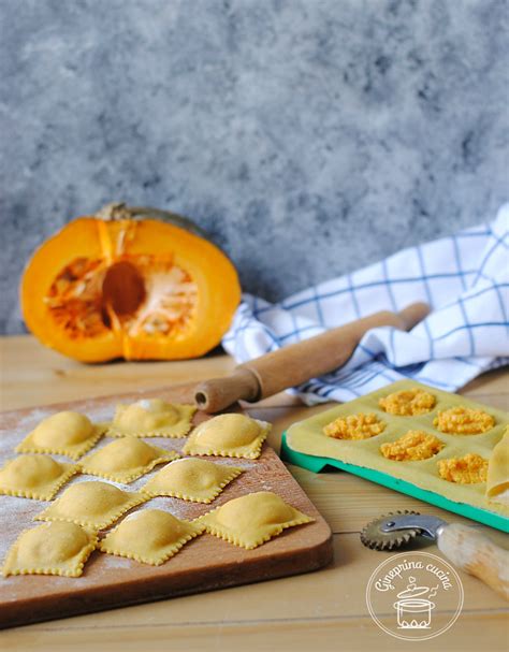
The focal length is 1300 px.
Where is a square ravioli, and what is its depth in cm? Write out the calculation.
Location: (252, 519)
Edge pixels: (197, 522), (314, 519)
Size in the image = √((314 − 197)² + (522 − 519)²) = 117 px
True size ≈ 7.0 cm
Depth = focal length × true size ÷ size in the image = 1300 × 7.0 ÷ 117 = 77.8 cm
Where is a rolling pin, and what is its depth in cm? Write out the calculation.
Location: (297, 361)
Edge pixels: (197, 404), (428, 307)
Size in the image = √((428 − 197)² + (404 − 307)²) = 251 px
True size ≈ 19.7 cm
Depth = focal length × true size ÷ size in the image = 1300 × 19.7 ÷ 251 = 102.0 cm
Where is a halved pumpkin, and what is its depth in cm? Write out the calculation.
Location: (130, 288)
Edge pixels: (23, 288), (240, 288)
Size in the image = 240 − 23 = 217 px
True size ≈ 19.1 cm
Depth = focal length × true size ÷ size in the image = 1300 × 19.1 ÷ 217 = 114.4 cm
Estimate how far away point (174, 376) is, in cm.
111.9
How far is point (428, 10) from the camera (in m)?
1.184
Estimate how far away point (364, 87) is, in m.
1.207
